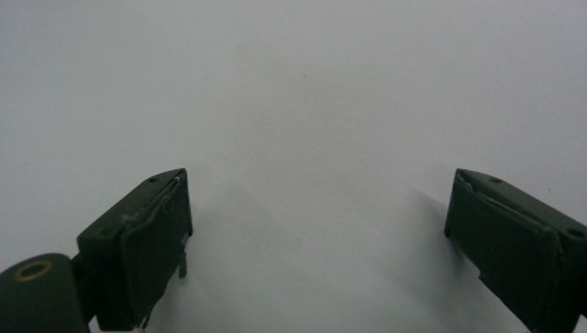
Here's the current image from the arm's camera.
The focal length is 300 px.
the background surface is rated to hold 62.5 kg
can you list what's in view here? two dark gripper fingers, a plain surface
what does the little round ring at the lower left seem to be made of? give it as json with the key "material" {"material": "metal"}
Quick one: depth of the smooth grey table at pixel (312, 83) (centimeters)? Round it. 13 cm.
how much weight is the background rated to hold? it's rated to hold 62.5 kg.
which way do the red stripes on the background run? no stripes, it's plain grey
